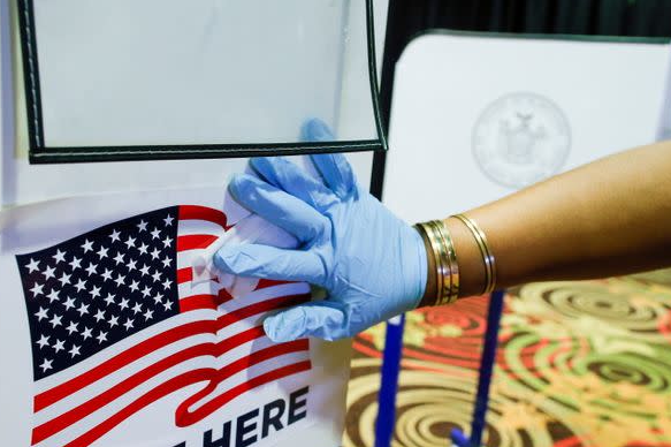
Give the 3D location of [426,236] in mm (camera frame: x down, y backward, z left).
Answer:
(15, -691, -102)

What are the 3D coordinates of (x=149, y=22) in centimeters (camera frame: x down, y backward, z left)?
(-13, -40, 12)

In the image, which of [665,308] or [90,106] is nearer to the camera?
[90,106]

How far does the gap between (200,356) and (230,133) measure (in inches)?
7.6

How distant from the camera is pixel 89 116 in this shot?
1.23 ft

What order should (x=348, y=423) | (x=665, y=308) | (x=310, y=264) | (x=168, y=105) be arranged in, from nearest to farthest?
1. (x=168, y=105)
2. (x=310, y=264)
3. (x=348, y=423)
4. (x=665, y=308)

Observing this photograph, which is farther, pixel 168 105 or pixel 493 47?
pixel 493 47

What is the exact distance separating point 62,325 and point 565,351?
2332mm

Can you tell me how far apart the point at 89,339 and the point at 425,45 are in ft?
5.44

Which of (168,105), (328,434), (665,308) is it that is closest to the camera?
(168,105)

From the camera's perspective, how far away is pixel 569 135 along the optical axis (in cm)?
187

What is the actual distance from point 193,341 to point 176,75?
8.6 inches

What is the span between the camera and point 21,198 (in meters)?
0.36

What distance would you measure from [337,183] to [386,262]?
10 cm

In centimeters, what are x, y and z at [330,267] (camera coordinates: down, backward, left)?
(4, -58, 0)

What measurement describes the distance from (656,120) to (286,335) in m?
1.60

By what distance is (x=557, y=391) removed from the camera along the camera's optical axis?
2.10m

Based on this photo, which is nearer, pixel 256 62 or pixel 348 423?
pixel 256 62

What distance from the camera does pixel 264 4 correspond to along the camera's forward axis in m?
0.47

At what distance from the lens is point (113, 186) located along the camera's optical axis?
1.36 feet

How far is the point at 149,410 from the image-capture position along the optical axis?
0.48 metres

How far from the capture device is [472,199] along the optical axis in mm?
1889

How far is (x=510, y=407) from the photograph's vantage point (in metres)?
1.98
